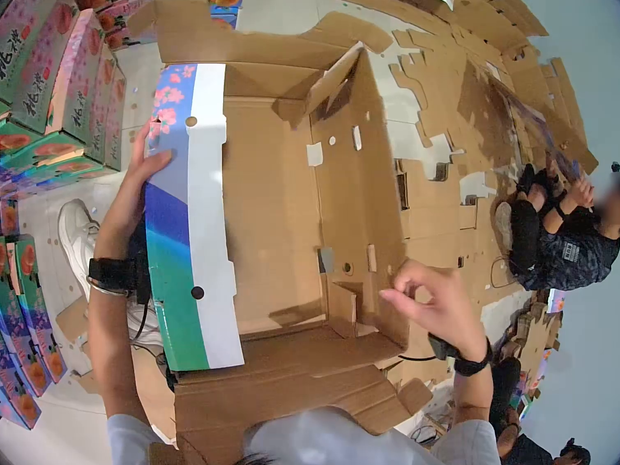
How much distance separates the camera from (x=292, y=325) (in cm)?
37.2

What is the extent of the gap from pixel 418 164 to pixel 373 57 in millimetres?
380

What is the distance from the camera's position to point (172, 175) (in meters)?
0.25

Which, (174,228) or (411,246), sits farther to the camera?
(411,246)

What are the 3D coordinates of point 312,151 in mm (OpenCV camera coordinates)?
(5, -134, 405)

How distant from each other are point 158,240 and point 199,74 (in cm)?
21.7

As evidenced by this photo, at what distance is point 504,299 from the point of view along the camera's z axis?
1.05 m

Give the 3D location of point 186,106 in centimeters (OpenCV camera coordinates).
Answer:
(-15.2, -15.3, 25.3)

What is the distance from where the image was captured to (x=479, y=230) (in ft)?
2.67

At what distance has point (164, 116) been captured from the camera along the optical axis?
24.3 cm

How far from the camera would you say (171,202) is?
248mm

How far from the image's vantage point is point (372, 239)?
0.35m

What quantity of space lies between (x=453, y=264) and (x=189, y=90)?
2.811 ft

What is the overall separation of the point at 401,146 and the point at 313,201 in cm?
43.7

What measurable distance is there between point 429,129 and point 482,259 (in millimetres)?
558

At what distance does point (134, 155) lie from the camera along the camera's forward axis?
23.7 cm

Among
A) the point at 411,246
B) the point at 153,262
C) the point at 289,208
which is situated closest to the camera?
the point at 153,262

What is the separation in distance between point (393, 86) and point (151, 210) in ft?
2.49

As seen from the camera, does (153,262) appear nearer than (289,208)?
Yes

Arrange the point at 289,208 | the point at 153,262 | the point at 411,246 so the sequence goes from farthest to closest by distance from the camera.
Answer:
1. the point at 411,246
2. the point at 289,208
3. the point at 153,262

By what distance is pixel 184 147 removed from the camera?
253 mm

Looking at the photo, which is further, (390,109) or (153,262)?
(390,109)

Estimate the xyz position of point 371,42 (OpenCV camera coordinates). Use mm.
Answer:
(77, -236, 241)
